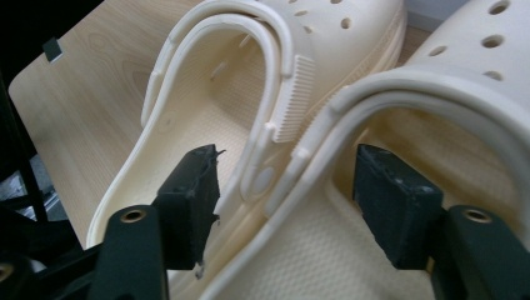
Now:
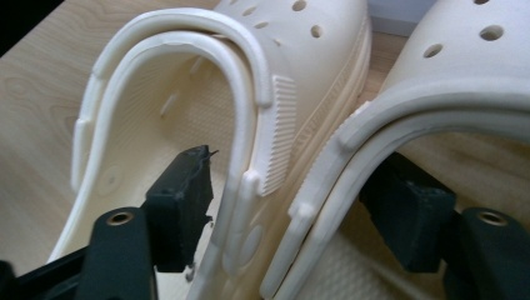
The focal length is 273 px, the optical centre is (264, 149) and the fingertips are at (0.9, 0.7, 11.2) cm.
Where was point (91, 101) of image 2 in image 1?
[164, 59]
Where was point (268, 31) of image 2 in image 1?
[304, 19]
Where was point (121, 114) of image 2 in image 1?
[183, 72]
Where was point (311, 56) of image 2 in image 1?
[337, 43]
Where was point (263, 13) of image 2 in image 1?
[305, 2]
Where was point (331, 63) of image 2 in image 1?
[353, 51]
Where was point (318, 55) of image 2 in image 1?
[343, 43]
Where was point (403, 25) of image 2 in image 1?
[434, 22]
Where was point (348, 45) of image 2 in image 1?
[373, 38]
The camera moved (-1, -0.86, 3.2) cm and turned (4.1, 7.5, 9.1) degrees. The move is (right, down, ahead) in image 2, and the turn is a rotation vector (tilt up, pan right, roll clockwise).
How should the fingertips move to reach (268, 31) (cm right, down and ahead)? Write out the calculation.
Match in image 1: (304, 19)
Lens distortion: small
Corrected for the turn = (304, 19) rotated by (-4.1, -7.5, -9.1) degrees = (249, 41)
Shift in x = 249 - 268 = -19 px
Pixels from centre = 249 - 264 = -15 px
Depth = (focal length * move right - pixels from centre * move ahead) / shift = (273 * (-1) - (-15) * 3.2) / (-19) = (-273 - (-48)) / (-19) = -225 / (-19) = 11.8 cm
Right of the camera = (x - centre x) * depth / focal length = (268 - 264) * 11.8 / 273 = 0.2 cm
Down from the camera = (y - centre y) * depth / focal length = (31 - 149) * 11.8 / 273 = -5.1 cm
From the fingertips = (right, down, depth) - fingertips = (0.2, -5.1, 11.8) - (0.9, 0.7, 11.2) = (-0.7, -5.8, 0.6) cm
Is that point where the fingertips would close? no
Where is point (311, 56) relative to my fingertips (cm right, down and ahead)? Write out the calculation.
Match in image 1: (337, 43)
Lens distortion: small
Corrected for the turn = (337, 43) rotated by (-4.1, -7.5, -9.1) degrees = (283, 60)
Shift in x = 283 - 311 = -28 px
Pixels from centre = 283 - 264 = 19 px
Depth = (focal length * move right - pixels from centre * move ahead) / shift = (273 * (-1) - 19 * 3.2) / (-28) = (-273 - 60.8) / (-28) = -333.8 / (-28) = 11.9 cm
Right of the camera = (x - centre x) * depth / focal length = (311 - 264) * 11.9 / 273 = 2.0 cm
Down from the camera = (y - centre y) * depth / focal length = (56 - 149) * 11.9 / 273 = -4.1 cm
From the fingertips = (right, down, depth) - fingertips = (2.0, -4.1, 11.9) - (0.9, 0.7, 11.2) = (1.1, -4.8, 0.7) cm
Is that point where the fingertips would close? no
